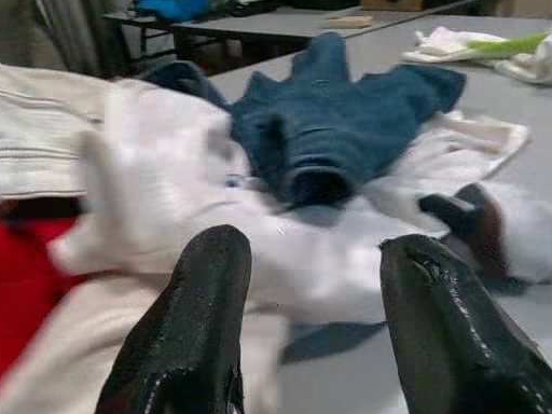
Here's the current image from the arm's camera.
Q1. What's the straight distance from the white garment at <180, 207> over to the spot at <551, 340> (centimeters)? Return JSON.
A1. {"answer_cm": 19.8}

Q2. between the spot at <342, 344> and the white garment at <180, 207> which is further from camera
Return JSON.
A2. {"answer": "spot at <342, 344>"}

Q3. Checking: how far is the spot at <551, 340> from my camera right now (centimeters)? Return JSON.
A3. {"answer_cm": 22.3}

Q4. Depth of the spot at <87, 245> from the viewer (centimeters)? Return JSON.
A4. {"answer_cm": 18.2}

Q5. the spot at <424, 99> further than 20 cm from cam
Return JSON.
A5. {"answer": true}

